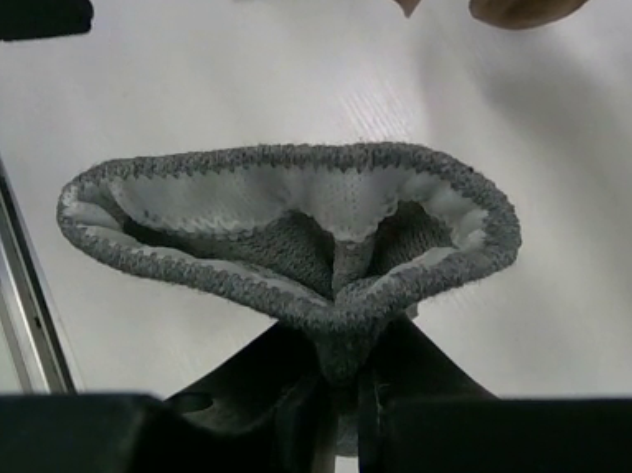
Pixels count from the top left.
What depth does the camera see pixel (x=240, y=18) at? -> around 50.0 cm
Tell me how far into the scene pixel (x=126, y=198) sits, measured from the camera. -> around 9.7 cm
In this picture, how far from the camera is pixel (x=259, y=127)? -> around 47.9 cm
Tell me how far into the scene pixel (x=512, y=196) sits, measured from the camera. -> around 43.1 cm
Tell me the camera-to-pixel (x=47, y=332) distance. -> around 48.1 cm
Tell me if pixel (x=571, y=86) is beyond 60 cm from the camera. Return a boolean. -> false
